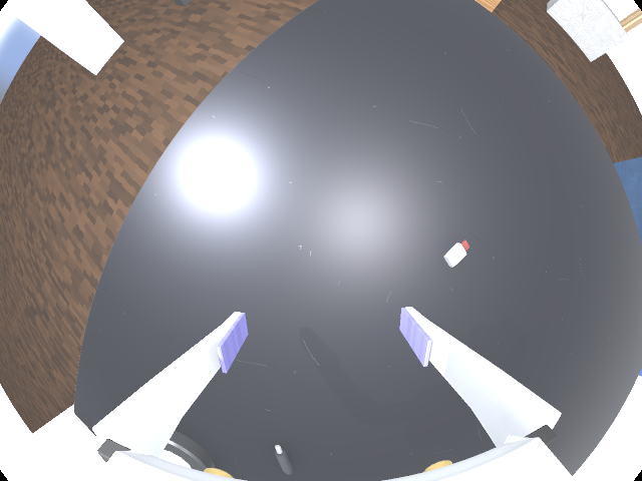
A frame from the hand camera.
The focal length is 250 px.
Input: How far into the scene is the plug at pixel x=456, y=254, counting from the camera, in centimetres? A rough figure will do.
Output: 18 centimetres.
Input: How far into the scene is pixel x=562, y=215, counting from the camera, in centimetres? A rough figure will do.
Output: 19 centimetres.
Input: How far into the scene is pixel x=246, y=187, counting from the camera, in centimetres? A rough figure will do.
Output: 18 centimetres.
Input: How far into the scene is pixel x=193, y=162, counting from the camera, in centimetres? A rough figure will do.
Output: 18 centimetres.
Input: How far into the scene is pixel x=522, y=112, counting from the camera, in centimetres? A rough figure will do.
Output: 19 centimetres.
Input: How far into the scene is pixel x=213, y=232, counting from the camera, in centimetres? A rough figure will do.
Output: 18 centimetres.
